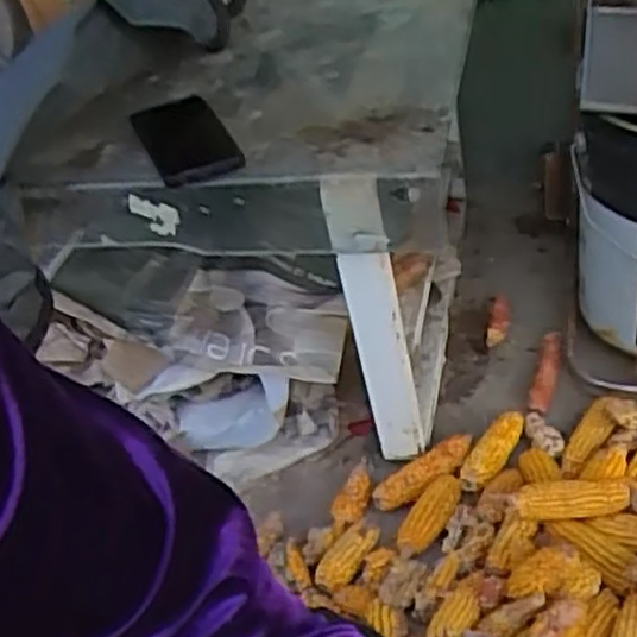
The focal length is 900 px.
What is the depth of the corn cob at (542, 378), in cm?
120.9
